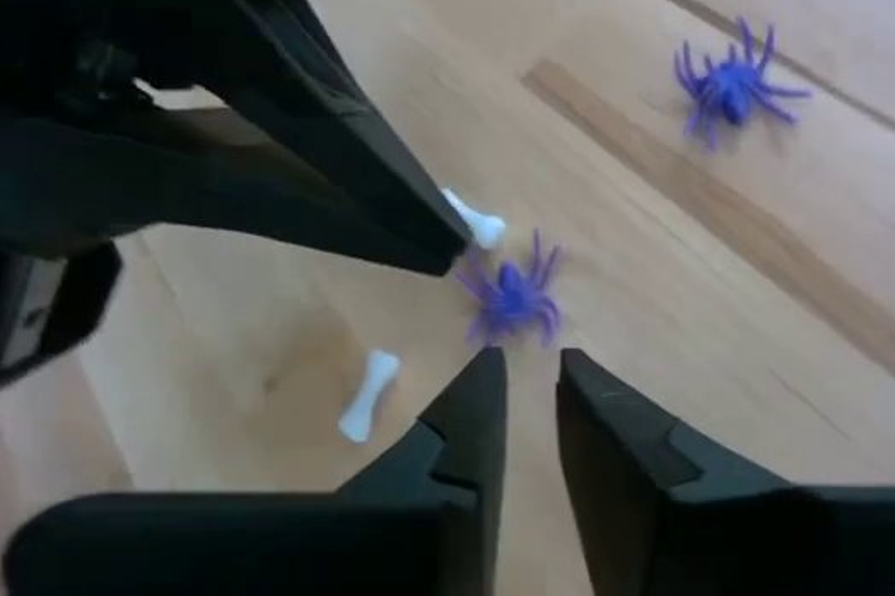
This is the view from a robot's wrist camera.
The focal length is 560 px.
Query: What move in the gripper's own frame would carry the fingertips to the white bone at <366, 397>? Give it in cm. Tell me briefly.
Result: Shift 4.4 centimeters left, 2.7 centimeters down and 3.6 centimeters forward.
Query: What's the sideways correction so the jaws line up with the purple spider at <511, 294>? Give it in cm. Tell me briefly.
Result: From here, 0.5 centimeters left.
Query: If I want the jaws centered on the purple spider at <511, 294> vertically in the wrist view, how far up or down do I go? Give it in cm. Tell me briefly.
Result: I'd say 0.2 centimeters up.
